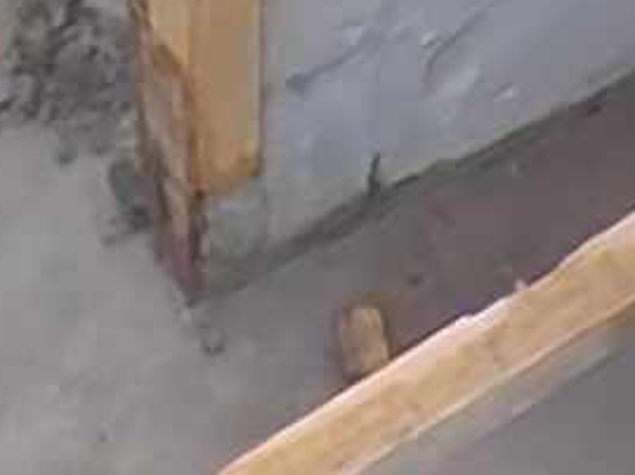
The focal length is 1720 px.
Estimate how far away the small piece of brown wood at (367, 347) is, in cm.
134.8
